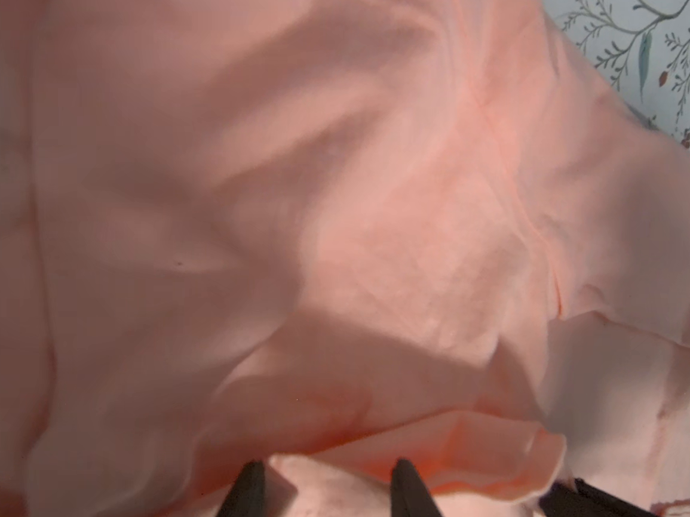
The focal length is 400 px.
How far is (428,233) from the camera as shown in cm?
13.7

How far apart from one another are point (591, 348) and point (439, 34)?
0.589ft

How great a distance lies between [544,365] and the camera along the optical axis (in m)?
0.180

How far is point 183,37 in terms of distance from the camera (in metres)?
0.089

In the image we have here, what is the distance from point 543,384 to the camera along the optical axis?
0.198 meters

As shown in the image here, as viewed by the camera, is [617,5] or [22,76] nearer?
[22,76]

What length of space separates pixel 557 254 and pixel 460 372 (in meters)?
0.067

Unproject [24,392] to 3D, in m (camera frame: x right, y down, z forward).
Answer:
(-0.073, 0.028, 0.087)

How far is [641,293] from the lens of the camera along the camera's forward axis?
23.3 cm

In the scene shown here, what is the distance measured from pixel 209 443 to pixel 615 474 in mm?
251

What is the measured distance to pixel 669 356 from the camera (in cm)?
27.4

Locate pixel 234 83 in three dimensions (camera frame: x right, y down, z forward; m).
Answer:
(-0.026, -0.039, 0.094)

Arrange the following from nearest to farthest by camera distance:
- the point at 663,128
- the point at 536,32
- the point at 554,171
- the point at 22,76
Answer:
the point at 22,76, the point at 536,32, the point at 554,171, the point at 663,128

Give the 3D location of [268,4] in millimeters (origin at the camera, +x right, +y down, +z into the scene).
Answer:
(-19, -58, 97)

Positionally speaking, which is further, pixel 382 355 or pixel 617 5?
pixel 617 5

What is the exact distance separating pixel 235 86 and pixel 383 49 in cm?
4.0

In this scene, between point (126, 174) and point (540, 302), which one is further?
point (540, 302)

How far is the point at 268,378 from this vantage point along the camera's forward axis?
119 mm

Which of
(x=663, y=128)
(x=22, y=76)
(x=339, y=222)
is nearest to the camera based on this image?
(x=22, y=76)

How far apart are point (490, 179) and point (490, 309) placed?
4.4 centimetres

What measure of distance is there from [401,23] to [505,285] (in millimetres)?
94

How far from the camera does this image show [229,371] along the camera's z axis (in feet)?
0.367

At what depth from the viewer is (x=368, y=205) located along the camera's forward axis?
118 mm
